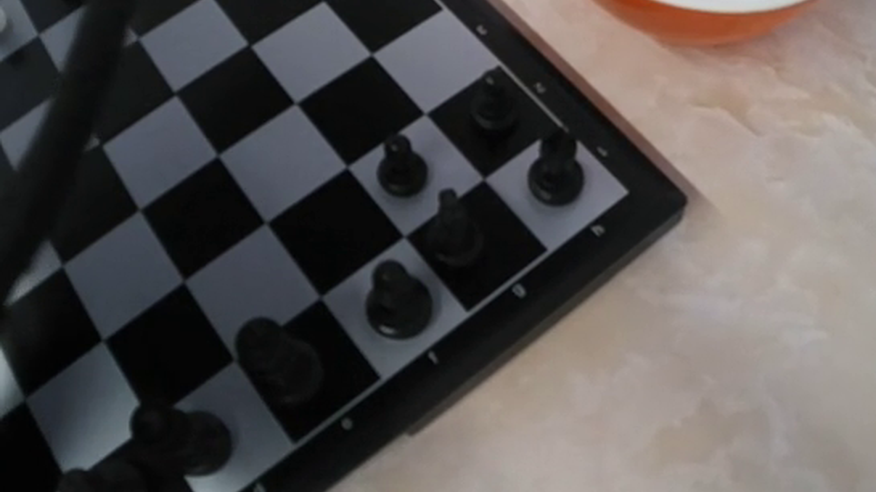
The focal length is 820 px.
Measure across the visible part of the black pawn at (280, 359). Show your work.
Physical size ≈ 1.7 cm
Edge pixels: (255, 381), (303, 341)
Size in the image = √((303 - 255)² + (381 - 341)²) = 62 px
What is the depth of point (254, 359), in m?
0.198
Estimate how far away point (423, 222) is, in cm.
25.4
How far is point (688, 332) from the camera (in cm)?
25.5
